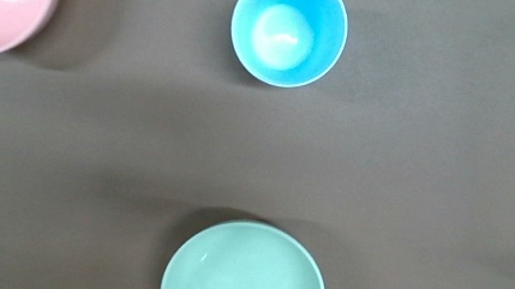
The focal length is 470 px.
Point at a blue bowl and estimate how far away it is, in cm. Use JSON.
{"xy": [288, 20], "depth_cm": 38.4}
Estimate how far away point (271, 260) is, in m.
0.41
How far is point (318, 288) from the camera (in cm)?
38.7
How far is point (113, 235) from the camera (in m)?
0.43
